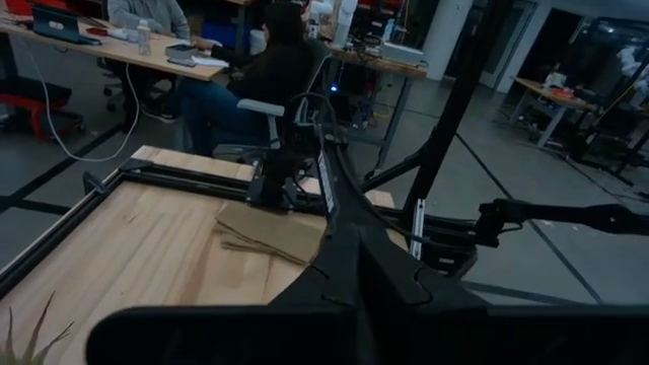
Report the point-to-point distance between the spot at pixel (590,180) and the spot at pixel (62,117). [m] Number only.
6.20
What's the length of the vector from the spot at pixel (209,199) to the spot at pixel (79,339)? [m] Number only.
0.40
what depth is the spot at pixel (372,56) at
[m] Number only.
2.46
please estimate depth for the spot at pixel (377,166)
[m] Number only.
3.13
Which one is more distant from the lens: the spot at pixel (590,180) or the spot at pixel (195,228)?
spot at pixel (590,180)
